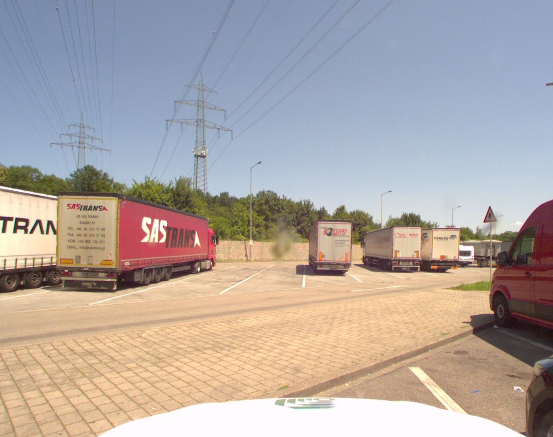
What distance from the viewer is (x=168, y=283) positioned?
19521 mm

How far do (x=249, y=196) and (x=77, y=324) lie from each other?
49520 mm

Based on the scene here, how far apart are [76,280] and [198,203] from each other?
31.3m

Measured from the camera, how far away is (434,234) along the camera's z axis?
31953mm

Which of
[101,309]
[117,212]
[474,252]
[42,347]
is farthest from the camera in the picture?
[474,252]

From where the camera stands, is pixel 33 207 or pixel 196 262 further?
pixel 196 262

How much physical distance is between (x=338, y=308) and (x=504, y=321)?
3851 mm

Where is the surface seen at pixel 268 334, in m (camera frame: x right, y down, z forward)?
(-0.13, 2.08, 6.61)

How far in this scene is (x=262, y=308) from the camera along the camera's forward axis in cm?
1049

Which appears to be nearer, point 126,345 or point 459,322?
point 126,345

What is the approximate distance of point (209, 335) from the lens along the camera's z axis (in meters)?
6.49

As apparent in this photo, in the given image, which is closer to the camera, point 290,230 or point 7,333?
point 7,333

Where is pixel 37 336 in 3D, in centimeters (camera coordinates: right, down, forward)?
(-447, 221, 709)

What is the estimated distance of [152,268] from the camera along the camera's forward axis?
62.0 ft

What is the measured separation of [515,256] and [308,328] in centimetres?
457

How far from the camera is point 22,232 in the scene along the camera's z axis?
52.0 feet

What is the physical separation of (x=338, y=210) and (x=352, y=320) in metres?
63.9

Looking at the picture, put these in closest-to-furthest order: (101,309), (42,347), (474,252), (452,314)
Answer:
(42,347) → (452,314) → (101,309) → (474,252)

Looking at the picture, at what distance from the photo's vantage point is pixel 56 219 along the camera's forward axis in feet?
58.7

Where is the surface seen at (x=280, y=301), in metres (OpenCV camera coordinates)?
(0.15, 2.74, 12.12)

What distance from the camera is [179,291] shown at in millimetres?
16077

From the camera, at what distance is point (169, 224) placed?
21.0 metres

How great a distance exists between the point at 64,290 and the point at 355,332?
14063mm
